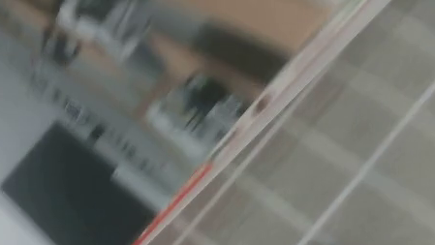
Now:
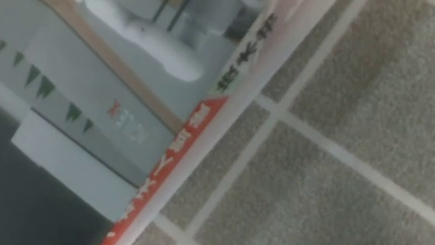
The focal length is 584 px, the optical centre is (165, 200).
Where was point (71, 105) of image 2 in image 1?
[143, 160]
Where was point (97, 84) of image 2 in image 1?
[156, 153]
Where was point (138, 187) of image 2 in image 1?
[172, 198]
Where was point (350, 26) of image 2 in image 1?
[270, 139]
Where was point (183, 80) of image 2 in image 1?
[196, 154]
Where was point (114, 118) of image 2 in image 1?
[163, 168]
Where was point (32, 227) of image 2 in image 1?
[119, 214]
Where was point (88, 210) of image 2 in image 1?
[147, 208]
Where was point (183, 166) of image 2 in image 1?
[190, 195]
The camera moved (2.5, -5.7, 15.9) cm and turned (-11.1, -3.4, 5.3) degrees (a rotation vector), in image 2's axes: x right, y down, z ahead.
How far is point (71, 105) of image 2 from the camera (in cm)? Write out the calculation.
Match in image 1: (143, 160)
Lens distortion: small
With the camera's turn undone = (143, 160) rotated by (11.1, 3.4, -5.3) degrees = (168, 44)
Disparity in x = 168 − 71 = 97 px
Pixels from centre = 168 − 165 = 3 px
Depth = (focal length × move right − pixels from centre × move ahead) ÷ disparity = (584 × 2.5 − 3 × 15.9) ÷ 97 = (1460 − 47.7) ÷ 97 = 1412.3 ÷ 97 = 14.6 cm
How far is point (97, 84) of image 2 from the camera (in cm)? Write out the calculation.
Match in image 1: (156, 153)
Lens distortion: small
With the camera's turn undone = (156, 153) rotated by (11.1, 3.4, -5.3) degrees = (181, 35)
Disparity in x = 181 − 97 = 84 px
Pixels from centre = 181 − 165 = 16 px
Depth = (focal length × move right − pixels from centre × move ahead) ÷ disparity = (584 × 2.5 − 16 × 15.9) ÷ 84 = (1460 − 254.4) ÷ 84 = 1205.6 ÷ 84 = 14.4 cm
